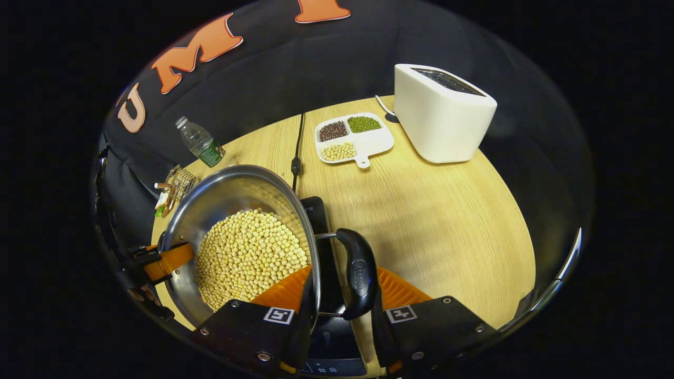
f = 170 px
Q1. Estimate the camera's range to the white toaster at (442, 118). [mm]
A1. It's 172 millimeters away.

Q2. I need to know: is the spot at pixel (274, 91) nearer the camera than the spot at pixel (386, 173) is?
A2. nope

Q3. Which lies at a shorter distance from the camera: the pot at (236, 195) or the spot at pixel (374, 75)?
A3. Going with the pot at (236, 195).

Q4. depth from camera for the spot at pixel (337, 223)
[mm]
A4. 241 millimeters from the camera.

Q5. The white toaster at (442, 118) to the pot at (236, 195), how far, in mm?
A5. About 311 millimeters, straight-line.

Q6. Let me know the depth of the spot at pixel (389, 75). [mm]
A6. 376 millimeters.

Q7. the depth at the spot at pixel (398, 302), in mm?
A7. Roughly 75 millimeters from the viewpoint.

